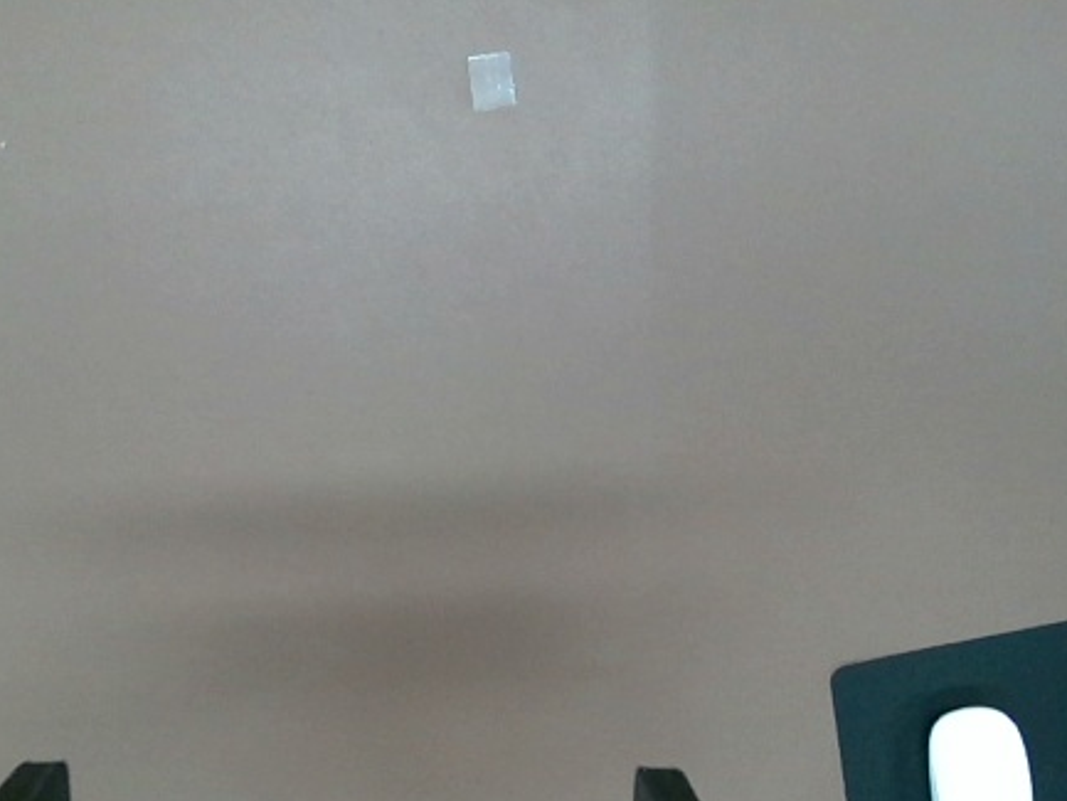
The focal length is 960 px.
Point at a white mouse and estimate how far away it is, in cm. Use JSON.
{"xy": [979, 767], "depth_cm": 57.7}
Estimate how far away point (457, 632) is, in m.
0.583
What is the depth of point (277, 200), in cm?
54.4
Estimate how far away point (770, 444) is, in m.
0.568
